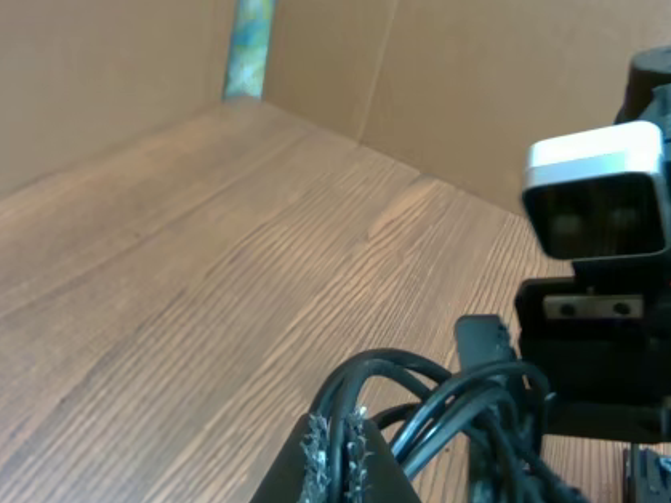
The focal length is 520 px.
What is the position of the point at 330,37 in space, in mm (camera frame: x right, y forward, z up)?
(-8, 888, 364)

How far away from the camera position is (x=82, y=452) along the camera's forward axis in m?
0.406

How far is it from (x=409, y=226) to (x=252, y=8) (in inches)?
18.93

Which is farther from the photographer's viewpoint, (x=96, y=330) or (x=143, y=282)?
(x=143, y=282)

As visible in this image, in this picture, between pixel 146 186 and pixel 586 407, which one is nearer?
pixel 586 407

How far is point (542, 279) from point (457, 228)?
1.946 feet

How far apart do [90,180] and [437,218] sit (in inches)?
19.68

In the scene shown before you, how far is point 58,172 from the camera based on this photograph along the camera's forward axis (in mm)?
674

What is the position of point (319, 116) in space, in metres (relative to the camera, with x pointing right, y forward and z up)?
(-0.029, 0.969, 0.251)

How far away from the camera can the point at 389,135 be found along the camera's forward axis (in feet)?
3.027

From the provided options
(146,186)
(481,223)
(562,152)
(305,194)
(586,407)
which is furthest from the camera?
(481,223)

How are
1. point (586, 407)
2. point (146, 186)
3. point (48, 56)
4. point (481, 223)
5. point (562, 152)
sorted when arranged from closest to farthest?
1. point (562, 152)
2. point (586, 407)
3. point (48, 56)
4. point (146, 186)
5. point (481, 223)

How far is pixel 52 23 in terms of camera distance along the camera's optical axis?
0.584m

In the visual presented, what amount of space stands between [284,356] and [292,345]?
0.059 feet

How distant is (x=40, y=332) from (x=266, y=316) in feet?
0.707

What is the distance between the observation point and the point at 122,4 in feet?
2.167

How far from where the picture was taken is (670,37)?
2.264 feet

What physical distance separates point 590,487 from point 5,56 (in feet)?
2.421

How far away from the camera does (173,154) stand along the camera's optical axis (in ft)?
2.551

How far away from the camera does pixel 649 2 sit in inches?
26.92

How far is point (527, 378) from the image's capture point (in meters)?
0.213

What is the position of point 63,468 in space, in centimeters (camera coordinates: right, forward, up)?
(-20.7, 39.4, -16.5)

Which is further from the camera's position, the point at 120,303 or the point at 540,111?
the point at 540,111
